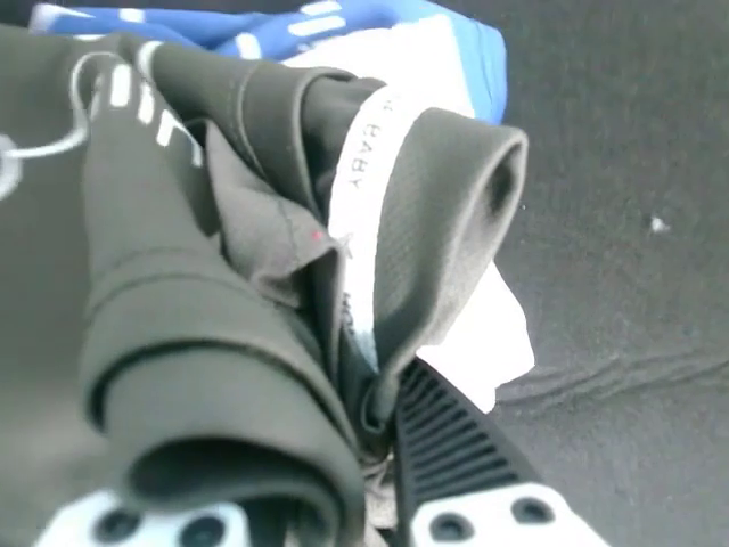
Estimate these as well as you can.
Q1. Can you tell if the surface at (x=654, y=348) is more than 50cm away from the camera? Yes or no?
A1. No.

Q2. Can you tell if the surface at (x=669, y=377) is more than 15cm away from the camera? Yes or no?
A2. Yes.

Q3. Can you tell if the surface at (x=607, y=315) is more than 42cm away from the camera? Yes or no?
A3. No.

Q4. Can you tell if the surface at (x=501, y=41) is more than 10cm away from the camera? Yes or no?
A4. Yes.

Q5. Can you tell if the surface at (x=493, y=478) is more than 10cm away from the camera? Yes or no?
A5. No.

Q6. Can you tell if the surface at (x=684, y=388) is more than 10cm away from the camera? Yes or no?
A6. Yes.

